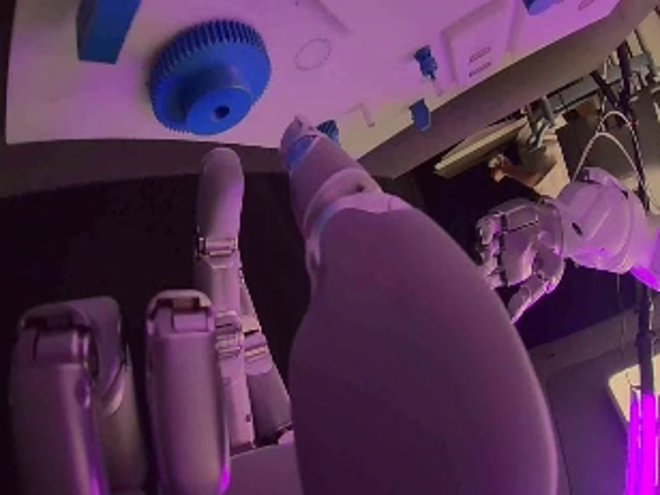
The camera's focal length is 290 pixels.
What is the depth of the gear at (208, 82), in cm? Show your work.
Real size ≈ 4.7 cm
Edges: (208, 22), (208, 136)
Size in the image = 136 - 22 = 114 px
Distance = focal length * real size / size in the image = 290 * 4.7 / 114 = 12.0 cm
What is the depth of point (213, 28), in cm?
10.6
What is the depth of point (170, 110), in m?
0.126
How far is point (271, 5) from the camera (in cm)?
11.0
